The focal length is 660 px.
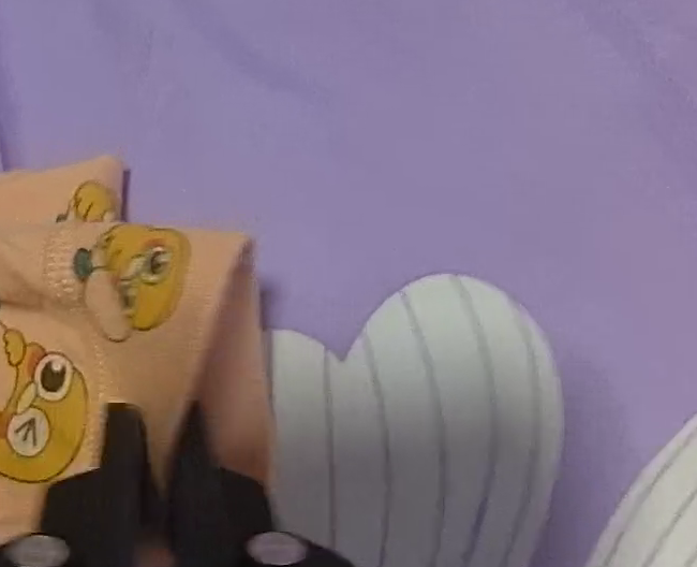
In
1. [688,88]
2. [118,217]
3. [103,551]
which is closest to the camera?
[103,551]

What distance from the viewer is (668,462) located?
5.33 inches

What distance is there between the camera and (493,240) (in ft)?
0.533

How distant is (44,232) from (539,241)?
0.119m

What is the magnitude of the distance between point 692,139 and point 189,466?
0.166 meters

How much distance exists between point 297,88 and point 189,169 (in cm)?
4.1

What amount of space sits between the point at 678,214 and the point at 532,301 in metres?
0.053

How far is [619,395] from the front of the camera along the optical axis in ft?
0.470

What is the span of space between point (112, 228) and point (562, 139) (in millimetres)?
122

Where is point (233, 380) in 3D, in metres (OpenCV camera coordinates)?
(-0.022, 0.019, 0.127)

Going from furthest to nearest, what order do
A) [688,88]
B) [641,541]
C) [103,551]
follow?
[688,88] → [641,541] → [103,551]

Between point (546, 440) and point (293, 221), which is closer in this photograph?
point (546, 440)

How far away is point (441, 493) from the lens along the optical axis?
13.5cm

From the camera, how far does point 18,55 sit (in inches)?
7.79

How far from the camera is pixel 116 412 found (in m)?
0.111

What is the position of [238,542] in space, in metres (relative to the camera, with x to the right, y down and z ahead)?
(-0.013, 0.035, 0.084)

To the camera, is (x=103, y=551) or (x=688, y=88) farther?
(x=688, y=88)

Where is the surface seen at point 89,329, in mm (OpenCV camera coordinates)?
(-53, 10, 130)

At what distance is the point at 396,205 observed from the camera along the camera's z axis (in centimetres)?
16.7

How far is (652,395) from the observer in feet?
0.469

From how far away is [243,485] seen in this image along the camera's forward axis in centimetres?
9.7

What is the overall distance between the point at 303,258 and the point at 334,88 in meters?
0.056

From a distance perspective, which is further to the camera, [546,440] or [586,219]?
[586,219]
